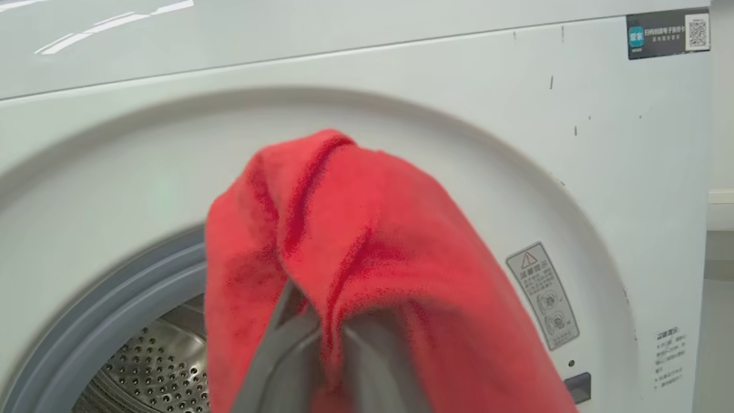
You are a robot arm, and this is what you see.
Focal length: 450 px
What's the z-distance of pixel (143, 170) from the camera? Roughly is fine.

Around 210 mm.

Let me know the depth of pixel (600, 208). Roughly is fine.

Around 277 mm.

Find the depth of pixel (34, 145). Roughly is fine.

Around 182 mm.

